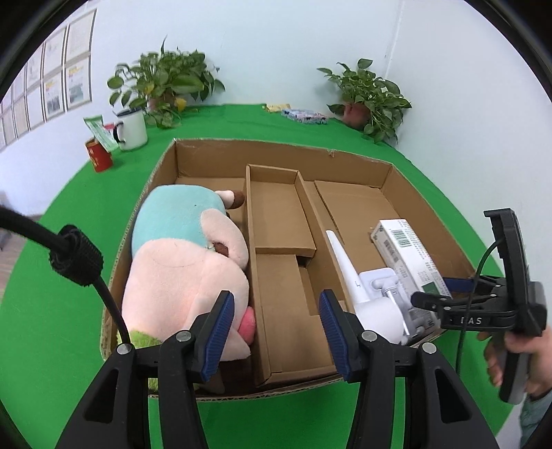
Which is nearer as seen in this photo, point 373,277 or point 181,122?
point 373,277

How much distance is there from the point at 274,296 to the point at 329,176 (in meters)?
0.302

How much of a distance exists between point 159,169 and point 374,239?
327 millimetres

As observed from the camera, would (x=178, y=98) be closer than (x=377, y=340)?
No

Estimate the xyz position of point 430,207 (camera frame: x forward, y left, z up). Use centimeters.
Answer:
(30.0, -27.3, 5.8)

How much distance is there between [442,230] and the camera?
277 millimetres

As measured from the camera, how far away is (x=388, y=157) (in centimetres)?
69.1

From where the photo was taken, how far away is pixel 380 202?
397 millimetres

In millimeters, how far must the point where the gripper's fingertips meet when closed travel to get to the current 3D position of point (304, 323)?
62

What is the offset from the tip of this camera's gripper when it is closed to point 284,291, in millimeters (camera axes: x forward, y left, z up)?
(62, -7, -13)

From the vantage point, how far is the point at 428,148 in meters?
0.646

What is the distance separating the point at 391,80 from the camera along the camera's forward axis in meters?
0.750

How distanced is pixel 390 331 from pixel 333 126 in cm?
90.3

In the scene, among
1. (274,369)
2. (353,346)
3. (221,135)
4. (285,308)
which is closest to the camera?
(353,346)

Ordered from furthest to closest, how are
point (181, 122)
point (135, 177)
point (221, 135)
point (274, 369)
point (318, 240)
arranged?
point (181, 122) → point (221, 135) → point (135, 177) → point (318, 240) → point (274, 369)

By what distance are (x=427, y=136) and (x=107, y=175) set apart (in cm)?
108.9

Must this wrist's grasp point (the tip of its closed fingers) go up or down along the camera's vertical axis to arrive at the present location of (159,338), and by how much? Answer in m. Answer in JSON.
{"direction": "down", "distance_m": 0.020}

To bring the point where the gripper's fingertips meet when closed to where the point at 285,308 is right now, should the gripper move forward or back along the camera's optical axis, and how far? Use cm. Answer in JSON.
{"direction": "forward", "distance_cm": 5.0}

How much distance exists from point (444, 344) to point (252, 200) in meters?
0.339

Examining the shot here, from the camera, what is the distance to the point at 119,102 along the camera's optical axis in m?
0.619

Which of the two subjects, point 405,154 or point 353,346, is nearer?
point 353,346

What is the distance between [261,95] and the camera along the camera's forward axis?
0.882m

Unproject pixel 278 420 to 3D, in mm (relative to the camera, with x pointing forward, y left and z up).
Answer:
(139, -1, -160)

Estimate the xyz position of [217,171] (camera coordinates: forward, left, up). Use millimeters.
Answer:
(358, 106, 123)

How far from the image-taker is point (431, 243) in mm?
301

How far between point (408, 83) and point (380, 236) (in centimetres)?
93.9

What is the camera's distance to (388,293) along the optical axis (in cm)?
22.0
